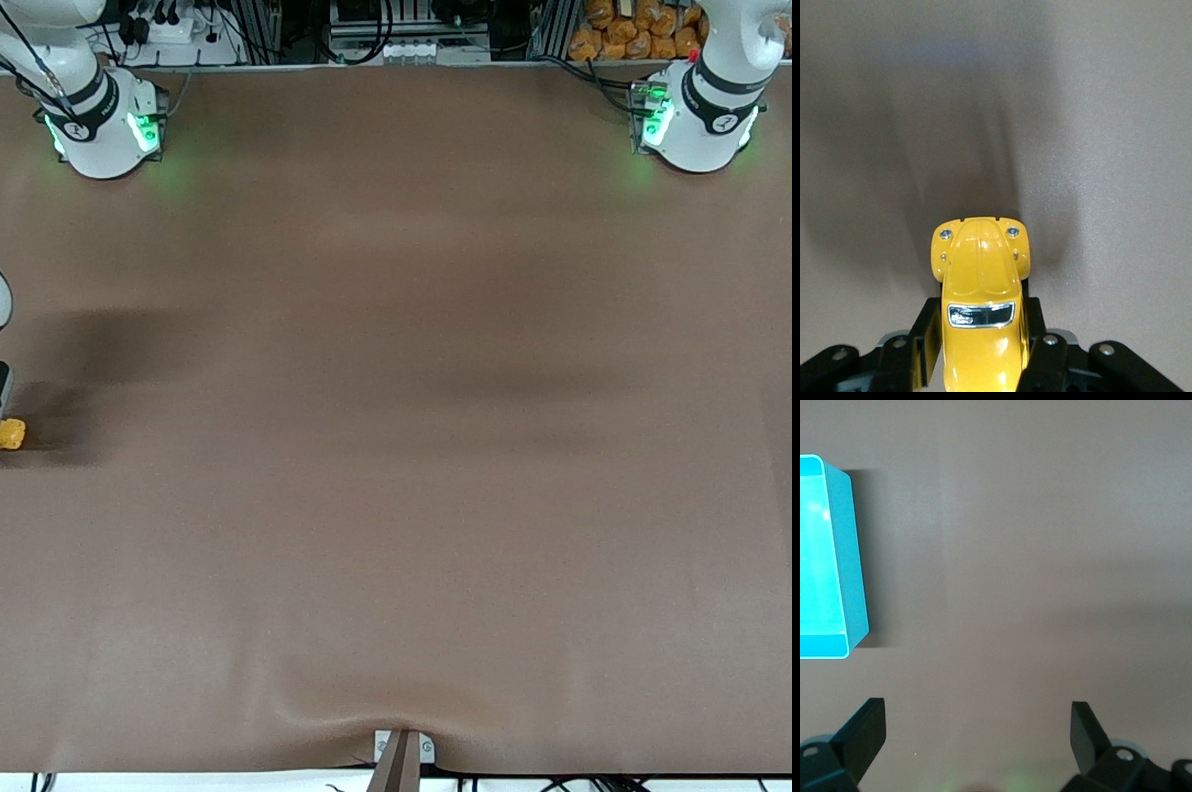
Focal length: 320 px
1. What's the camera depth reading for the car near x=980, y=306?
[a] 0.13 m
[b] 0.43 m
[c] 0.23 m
a
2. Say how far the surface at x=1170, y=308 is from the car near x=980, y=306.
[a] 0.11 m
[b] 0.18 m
a
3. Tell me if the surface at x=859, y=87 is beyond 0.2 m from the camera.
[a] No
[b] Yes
a
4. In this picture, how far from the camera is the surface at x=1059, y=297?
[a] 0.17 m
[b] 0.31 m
a
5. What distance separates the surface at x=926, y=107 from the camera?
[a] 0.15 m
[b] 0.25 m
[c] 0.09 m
a
